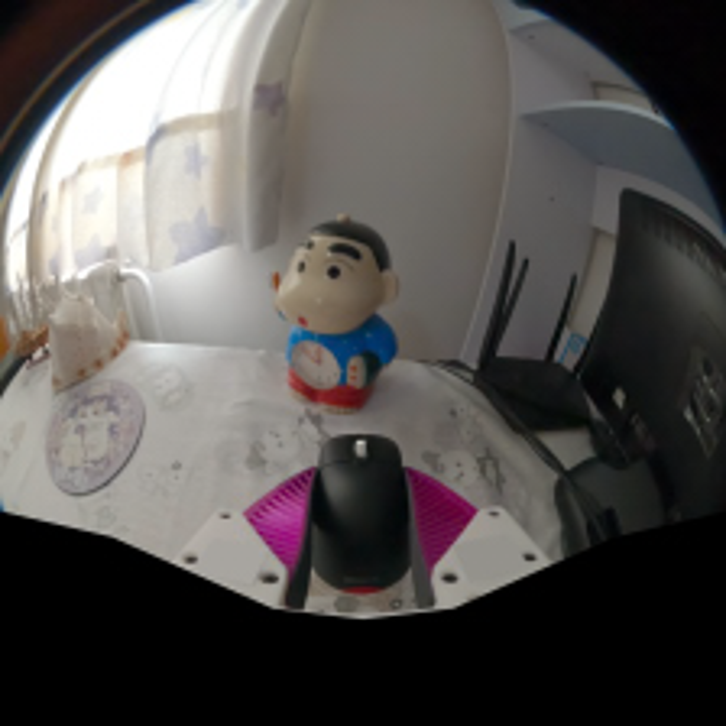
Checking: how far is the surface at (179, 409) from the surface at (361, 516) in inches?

12.5 inches

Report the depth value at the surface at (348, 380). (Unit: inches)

12.7 inches

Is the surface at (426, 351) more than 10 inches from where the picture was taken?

yes

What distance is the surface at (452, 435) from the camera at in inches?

13.5 inches

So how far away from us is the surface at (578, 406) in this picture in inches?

14.4 inches

